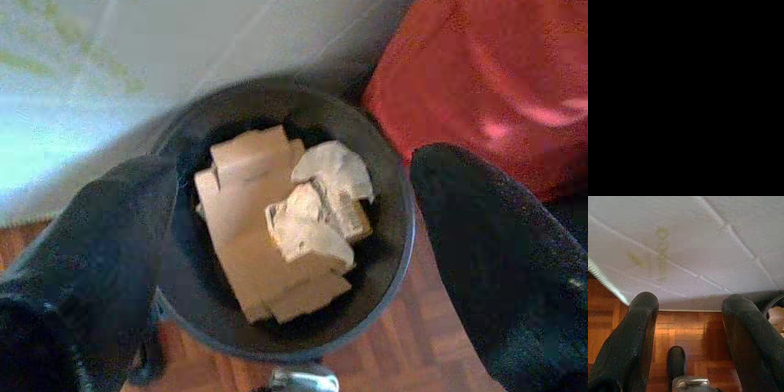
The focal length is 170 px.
distance from camera to the surface at 594,303 = 65 cm.
the surface at 714,219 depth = 18 cm.
the surface at 680,329 ↔ the surface at 758,348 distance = 62 cm.
the surface at 758,348 camera distance = 6 cm.
the surface at 685,298 ↔ the surface at 594,303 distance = 41 cm.
nearest to cam (the surface at 680,329|the surface at 634,210) = The surface at 634,210.
sensor-to-surface at 685,298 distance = 47 cm.
